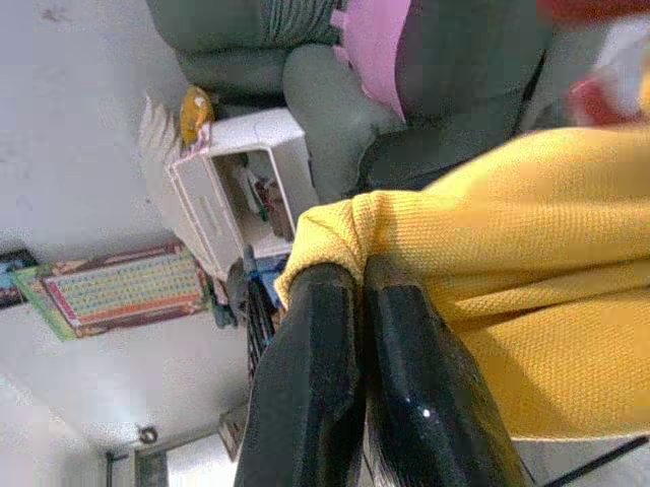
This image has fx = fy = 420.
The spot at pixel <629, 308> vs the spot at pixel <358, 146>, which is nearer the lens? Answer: the spot at pixel <629, 308>
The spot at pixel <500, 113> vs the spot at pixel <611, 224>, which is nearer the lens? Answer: the spot at pixel <611, 224>
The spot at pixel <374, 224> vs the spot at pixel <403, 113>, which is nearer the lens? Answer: the spot at pixel <374, 224>
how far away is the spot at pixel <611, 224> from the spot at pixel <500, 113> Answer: around 102.0 cm
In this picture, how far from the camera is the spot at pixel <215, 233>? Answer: around 121.8 cm
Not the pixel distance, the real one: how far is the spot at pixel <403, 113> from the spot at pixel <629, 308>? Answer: around 83.6 cm
